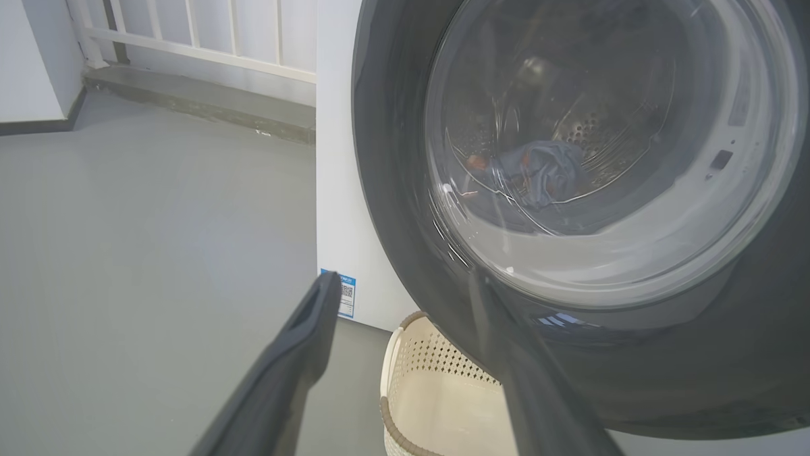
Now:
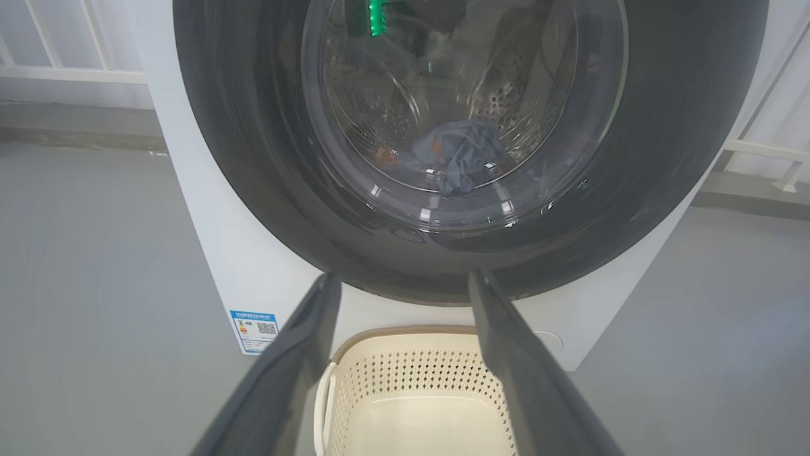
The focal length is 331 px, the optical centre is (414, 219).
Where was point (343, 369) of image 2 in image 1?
[406, 337]
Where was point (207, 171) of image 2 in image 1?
[340, 149]
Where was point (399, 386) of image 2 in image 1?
[446, 368]
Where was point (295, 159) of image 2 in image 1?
[414, 150]
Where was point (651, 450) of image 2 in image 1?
out of view
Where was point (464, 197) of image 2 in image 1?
[539, 210]
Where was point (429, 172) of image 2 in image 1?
[512, 182]
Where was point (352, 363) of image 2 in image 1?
[414, 335]
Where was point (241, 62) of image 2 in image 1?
[395, 69]
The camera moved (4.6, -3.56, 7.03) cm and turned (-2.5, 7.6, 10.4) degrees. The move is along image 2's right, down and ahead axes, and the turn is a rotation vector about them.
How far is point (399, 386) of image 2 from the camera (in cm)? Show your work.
Same point in image 1: (446, 368)
Lens distortion: small
With the camera's turn undone = (446, 368) rotated by (2.5, -7.6, -10.4) degrees = (426, 346)
Parallax in y = 346 - 386 = -40 px
Pixels from centre = 346 - 219 = 127 px
Depth = (focal length * move down - pixels from centre * move ahead) / parallax = (331 * (-3.56) - 127 * 7.03) / (-40) = (-1178.36 - 892.81) / (-40) = -2071.17 / (-40) = 51.8 cm
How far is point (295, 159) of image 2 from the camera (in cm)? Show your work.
Same point in image 1: (414, 150)
Lens distortion: small
With the camera's turn undone = (414, 150) rotated by (2.5, -7.6, -10.4) degrees = (356, 139)
Parallax in x = 356 - 295 = 61 px
Pixels from centre = 356 - 414 = -58 px
Depth = (focal length * move right - pixels from centre * move ahead) / parallax = (331 * 4.6 - (-58) * 7.03) / 61 = (1522.6 - (-407.74)) / 61 = 1930.34 / 61 = 31.6 cm
